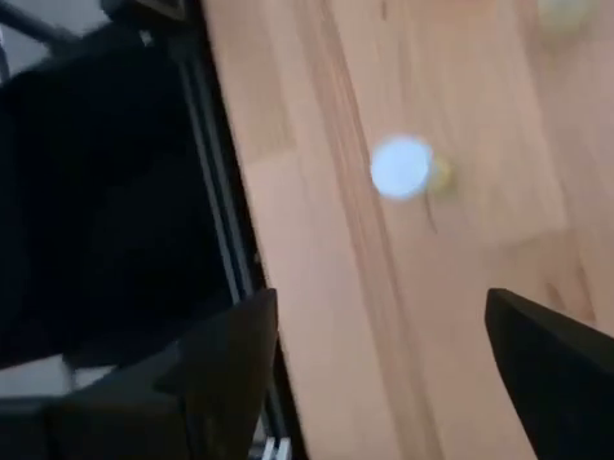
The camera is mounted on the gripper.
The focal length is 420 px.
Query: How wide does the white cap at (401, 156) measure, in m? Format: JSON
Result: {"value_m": 0.026}
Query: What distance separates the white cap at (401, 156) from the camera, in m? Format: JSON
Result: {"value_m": 0.172}
